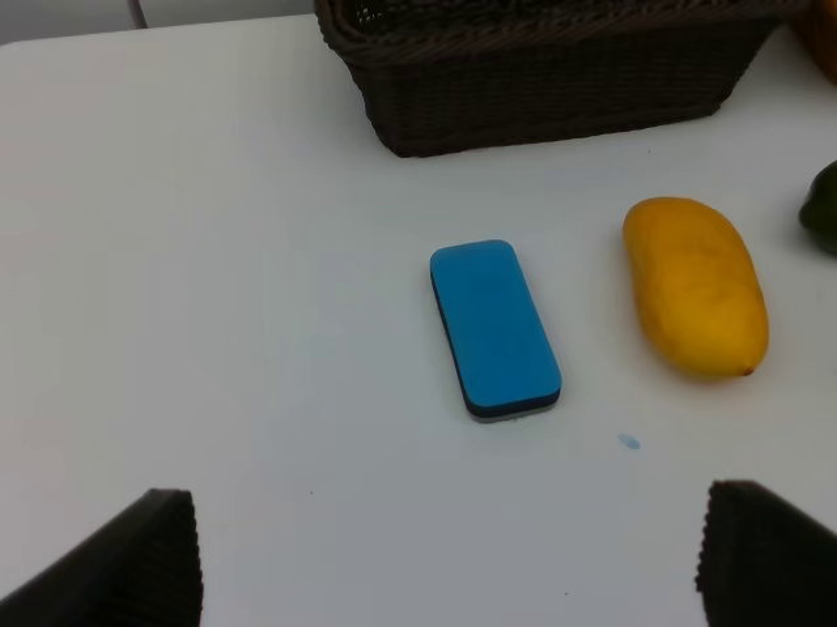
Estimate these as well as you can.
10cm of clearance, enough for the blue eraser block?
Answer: Yep
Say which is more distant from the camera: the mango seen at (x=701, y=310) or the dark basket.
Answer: dark basket
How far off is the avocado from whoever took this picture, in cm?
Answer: 44.1
